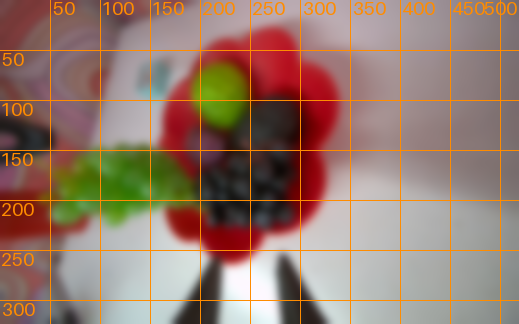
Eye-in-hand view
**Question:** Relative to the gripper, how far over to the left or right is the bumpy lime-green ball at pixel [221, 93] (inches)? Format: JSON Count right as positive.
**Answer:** {"right_in": -1.5}

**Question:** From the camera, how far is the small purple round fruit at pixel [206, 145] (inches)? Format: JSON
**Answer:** {"result_in": 9.2}

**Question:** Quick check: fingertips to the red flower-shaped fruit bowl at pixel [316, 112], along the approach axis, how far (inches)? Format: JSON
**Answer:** {"result_in": 4.8}

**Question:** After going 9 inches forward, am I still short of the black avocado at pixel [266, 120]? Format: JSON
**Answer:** {"result": false}

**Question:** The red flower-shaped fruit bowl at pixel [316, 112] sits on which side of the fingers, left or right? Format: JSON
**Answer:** {"result": "right"}

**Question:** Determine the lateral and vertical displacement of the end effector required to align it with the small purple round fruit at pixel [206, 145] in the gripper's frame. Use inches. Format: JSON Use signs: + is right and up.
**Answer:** {"right_in": -2.4, "up_in": 0.0}

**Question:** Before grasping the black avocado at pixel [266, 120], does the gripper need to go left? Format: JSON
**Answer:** {"result": false}

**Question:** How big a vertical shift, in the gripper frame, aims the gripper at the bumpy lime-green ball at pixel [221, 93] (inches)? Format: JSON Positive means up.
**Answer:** {"up_in": 2.3}

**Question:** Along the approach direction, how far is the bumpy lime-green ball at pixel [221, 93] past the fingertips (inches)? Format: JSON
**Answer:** {"result_in": 6.3}

